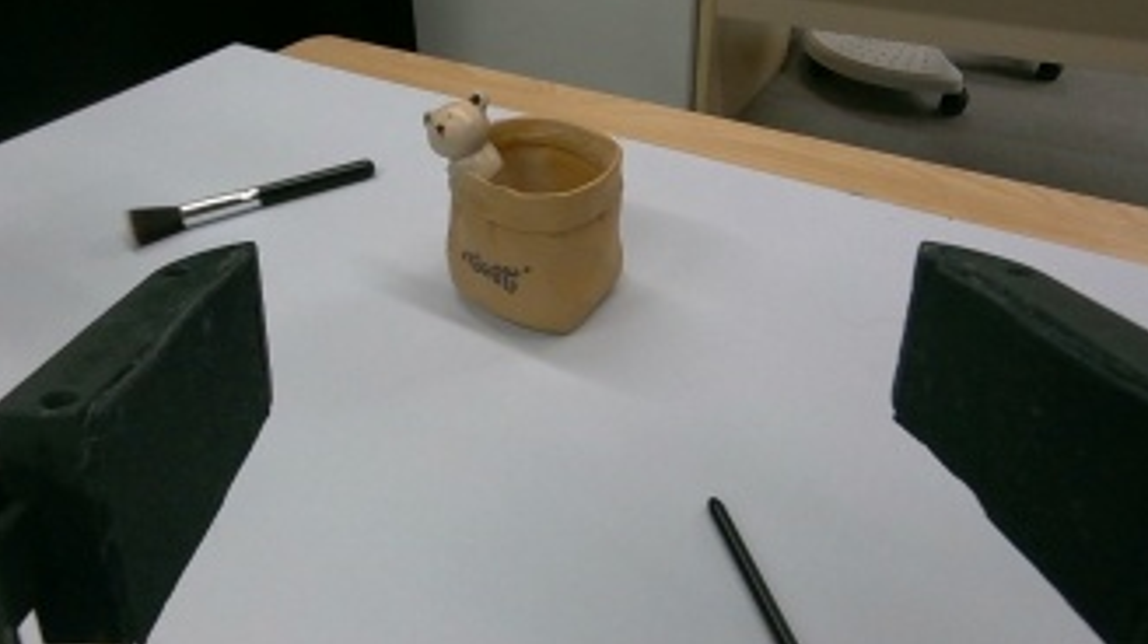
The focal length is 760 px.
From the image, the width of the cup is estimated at 7.7 centimetres.
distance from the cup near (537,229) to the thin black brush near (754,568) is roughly 14.8 centimetres
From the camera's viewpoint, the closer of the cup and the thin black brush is the thin black brush.
